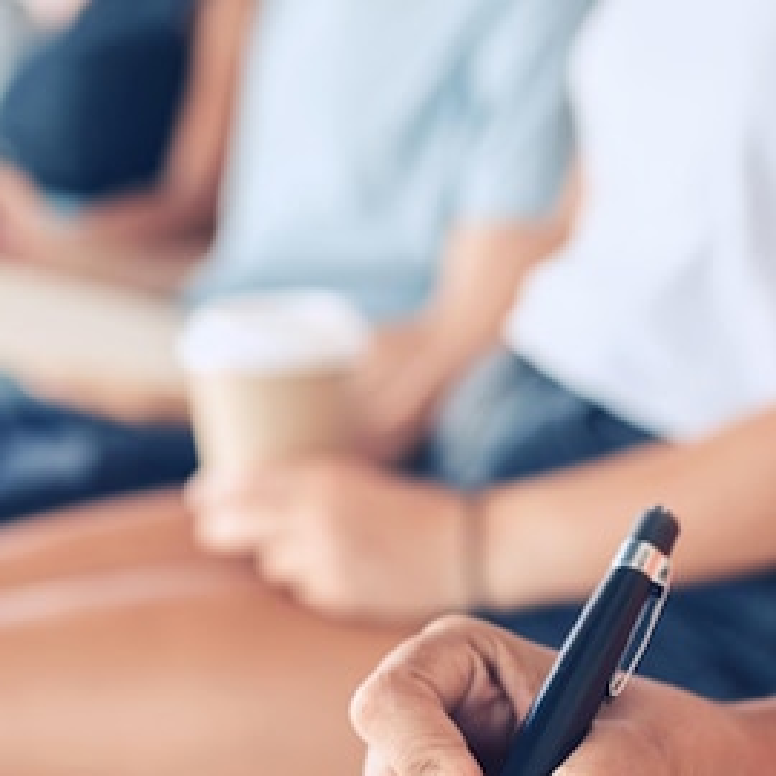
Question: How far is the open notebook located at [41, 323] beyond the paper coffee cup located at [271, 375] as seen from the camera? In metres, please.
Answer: That's about 0.46 m.

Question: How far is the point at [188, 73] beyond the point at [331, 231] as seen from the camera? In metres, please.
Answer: That's about 0.47 m.

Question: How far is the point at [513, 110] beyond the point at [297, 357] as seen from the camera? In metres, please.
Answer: That's about 0.21 m.

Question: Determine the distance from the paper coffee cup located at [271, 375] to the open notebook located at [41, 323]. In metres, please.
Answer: Straight line: 0.49 m.

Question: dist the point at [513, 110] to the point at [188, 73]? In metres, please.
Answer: It comes to 0.80 m.

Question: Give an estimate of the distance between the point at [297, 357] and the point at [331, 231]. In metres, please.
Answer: They're about 0.51 m apart.

